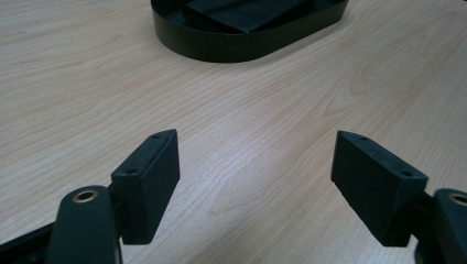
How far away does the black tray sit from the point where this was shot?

23.0cm

